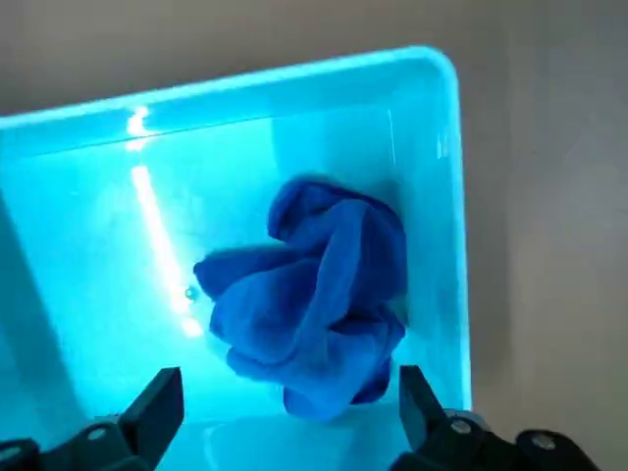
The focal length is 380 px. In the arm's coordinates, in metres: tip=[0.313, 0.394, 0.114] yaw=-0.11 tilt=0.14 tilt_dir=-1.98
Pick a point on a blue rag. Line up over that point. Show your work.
Blue rag: pixel (304, 318)
Going straight down, the gripper lands at: (304, 307)
Error right in the picture ≈ 0.000 m
Error up in the picture ≈ -0.005 m
Picture right, in the arm's axes = (cos(yaw), sin(yaw)) = (cos(-0.11), sin(-0.11)) = (0.994, -0.110)
Picture up, in the arm's axes = (-sin(yaw), cos(yaw)) = (0.110, 0.994)
Move = error right × picture right + error up × picture up = 0.000 × (0.994, -0.110) + (-0.005) × (0.110, 0.994) = (-0.001, -0.005) m
Goal = tip + move = (0.313, 0.394) + (-0.001, -0.005) = (0.312, 0.389) m
Distance to move = √((-0.001)² + (-0.005)²) = 0.005 m
Lined up to begin with (within 0.02 m)? 0.005 < 0.02, so yes
